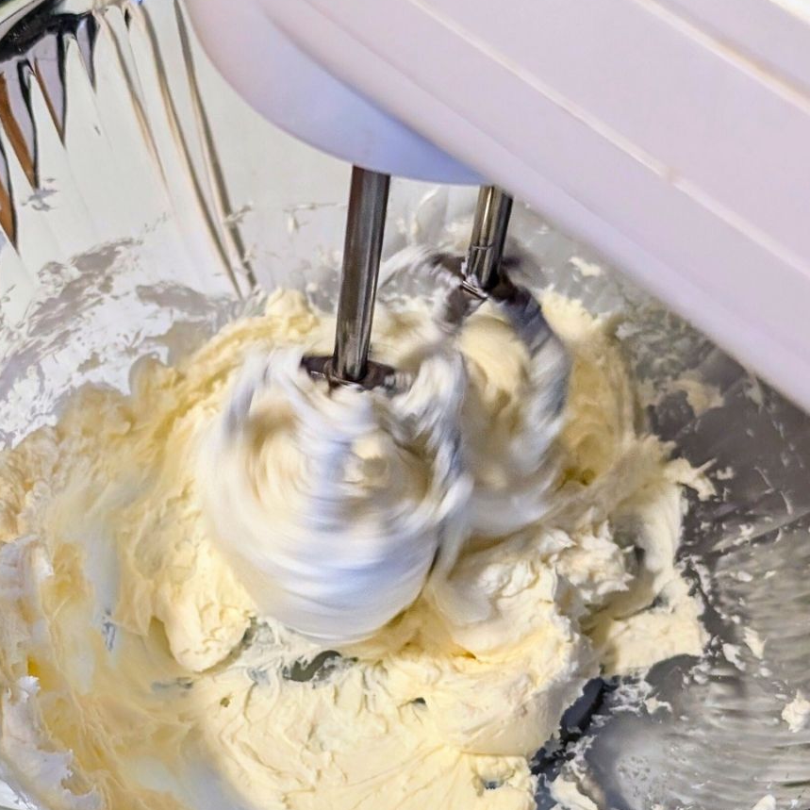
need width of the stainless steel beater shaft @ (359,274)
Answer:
0.3 inches wide.
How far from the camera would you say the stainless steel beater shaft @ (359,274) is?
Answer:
13.5 inches from the camera.
